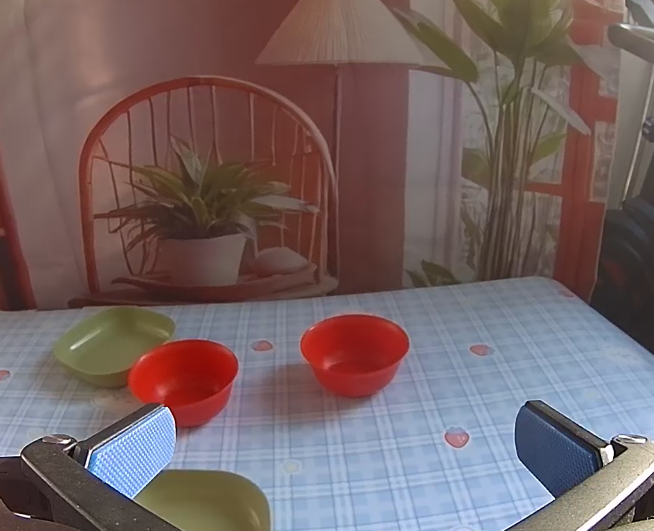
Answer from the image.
Input: Tell which is farther away: the green square dish at pixel 113,343 or the red bowl at pixel 184,380.
Output: the green square dish
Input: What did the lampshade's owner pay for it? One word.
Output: Unknown
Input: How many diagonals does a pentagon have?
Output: A pentagon has five diagonals.
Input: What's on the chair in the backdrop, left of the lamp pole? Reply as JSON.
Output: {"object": "potted plant"}
Input: Is the checked tablecloth at pixel 405,438 farther from the camera than the point at 518,323, or is it the other way around?
Output: the point at 518,323
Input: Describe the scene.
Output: A table with a light blue plaid cloth holds two red bowls and two green dishes, with gripper fingers reaching in from the bottom corners. Behind it is a printed backdrop showing a chair with a potted plant, a lamp and a tall leafy plant.
